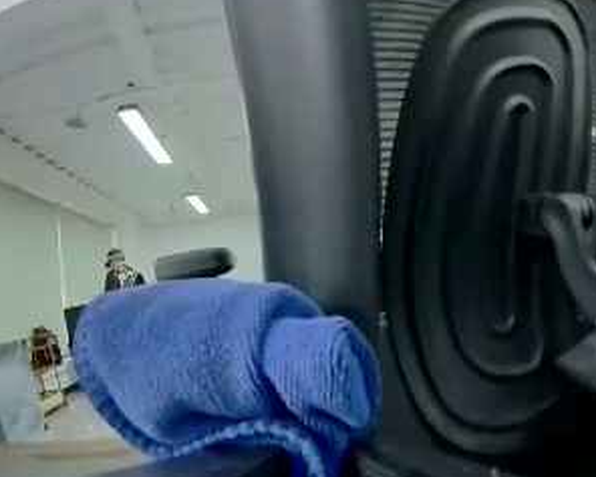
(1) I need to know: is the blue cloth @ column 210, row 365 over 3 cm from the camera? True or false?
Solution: true
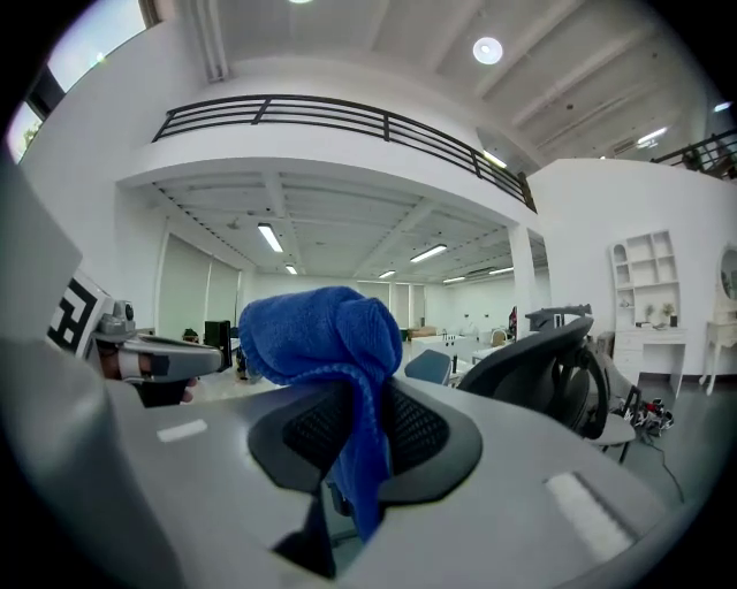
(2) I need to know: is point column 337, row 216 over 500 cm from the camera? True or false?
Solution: false
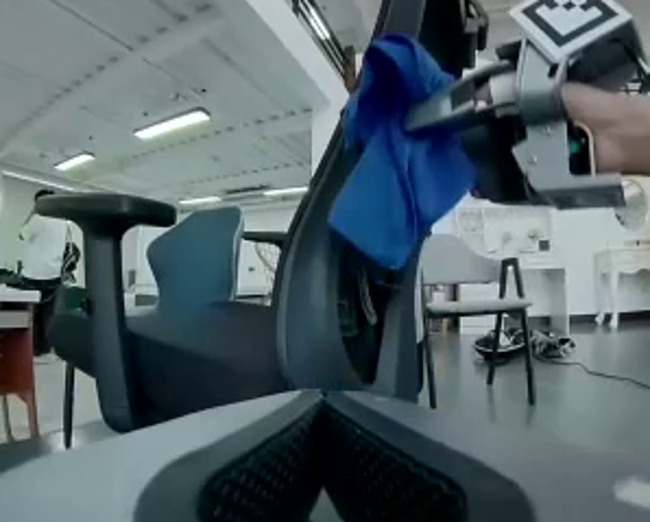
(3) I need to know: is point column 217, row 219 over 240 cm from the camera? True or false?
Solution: false
